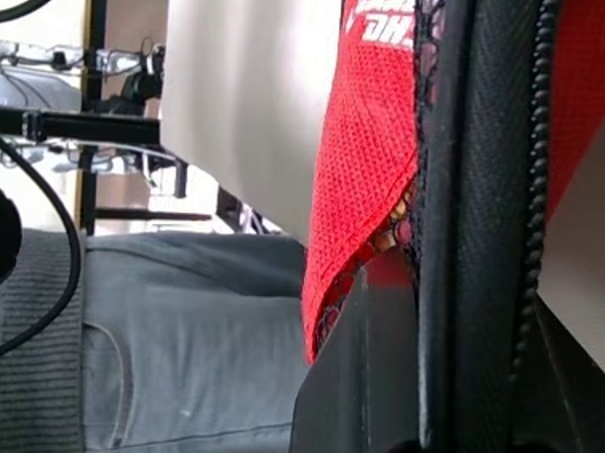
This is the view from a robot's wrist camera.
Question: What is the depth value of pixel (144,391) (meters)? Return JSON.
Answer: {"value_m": 0.68}

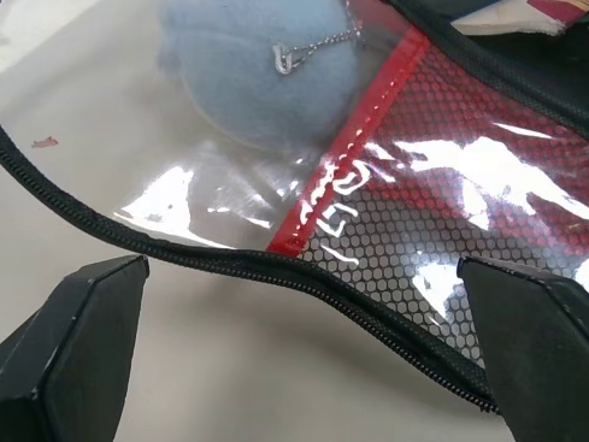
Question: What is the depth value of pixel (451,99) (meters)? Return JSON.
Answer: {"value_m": 0.18}

